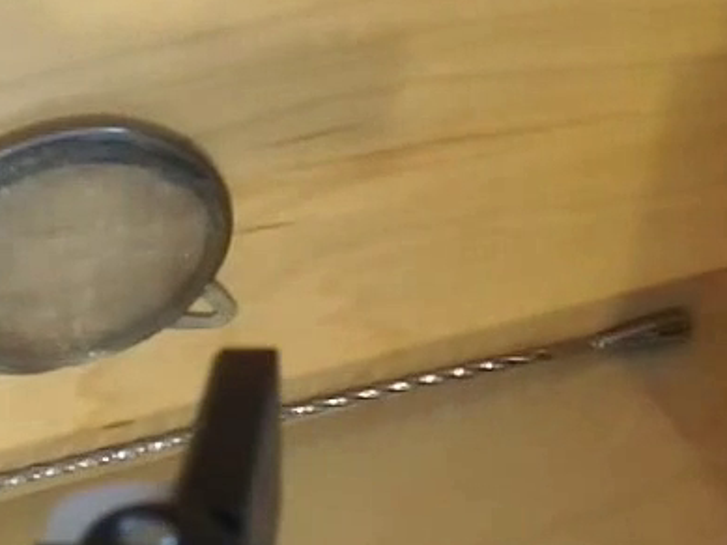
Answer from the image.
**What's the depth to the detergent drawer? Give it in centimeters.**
can't see any detergent drawer

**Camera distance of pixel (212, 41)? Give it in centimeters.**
29.9

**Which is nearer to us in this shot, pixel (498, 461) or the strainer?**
strainer

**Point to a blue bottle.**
not in this picture

